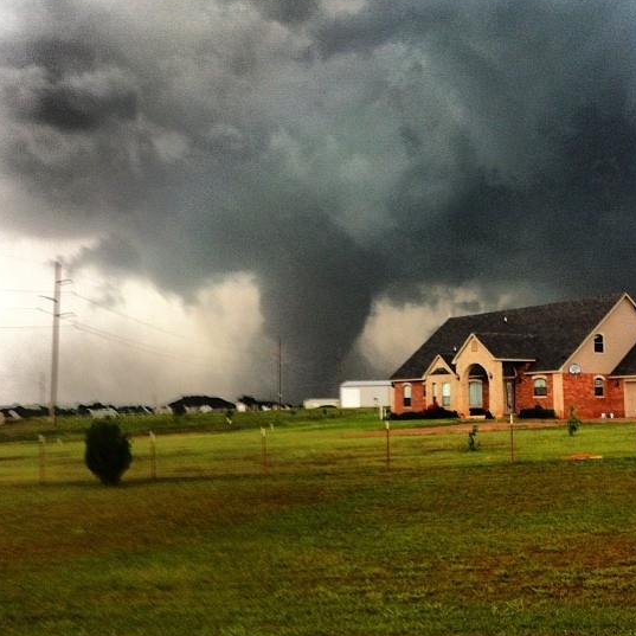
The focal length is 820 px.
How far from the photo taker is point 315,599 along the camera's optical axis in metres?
9.38

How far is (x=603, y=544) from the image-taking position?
1220cm

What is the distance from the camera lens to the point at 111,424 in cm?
2409

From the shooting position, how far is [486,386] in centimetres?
5605

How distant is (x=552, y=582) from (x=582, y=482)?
10462 mm

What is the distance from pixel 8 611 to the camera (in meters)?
9.60

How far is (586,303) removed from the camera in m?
56.6

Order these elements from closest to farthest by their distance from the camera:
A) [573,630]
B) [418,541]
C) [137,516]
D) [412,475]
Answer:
[573,630] → [418,541] → [137,516] → [412,475]

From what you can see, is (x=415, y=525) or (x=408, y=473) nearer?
(x=415, y=525)

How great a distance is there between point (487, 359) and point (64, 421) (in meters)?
42.7

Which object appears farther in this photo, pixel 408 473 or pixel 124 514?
pixel 408 473

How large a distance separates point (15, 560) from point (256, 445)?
26.5 metres

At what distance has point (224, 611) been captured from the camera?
9.03m

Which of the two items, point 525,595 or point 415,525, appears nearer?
point 525,595

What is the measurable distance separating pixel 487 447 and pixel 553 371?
22446mm

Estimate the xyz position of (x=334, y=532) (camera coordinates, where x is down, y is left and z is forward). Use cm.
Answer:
(371, -29, 1408)

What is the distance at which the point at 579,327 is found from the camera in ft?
178

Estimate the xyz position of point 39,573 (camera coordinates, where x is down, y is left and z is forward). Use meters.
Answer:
(3.72, 4.04, 11.81)

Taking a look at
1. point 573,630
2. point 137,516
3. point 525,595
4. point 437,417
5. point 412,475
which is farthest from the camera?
point 437,417

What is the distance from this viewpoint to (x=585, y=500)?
16.8 m

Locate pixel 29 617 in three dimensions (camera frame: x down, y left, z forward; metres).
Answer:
(3.41, 3.29, 9.26)

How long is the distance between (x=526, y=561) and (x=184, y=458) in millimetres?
24028

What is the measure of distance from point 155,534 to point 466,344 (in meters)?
43.1
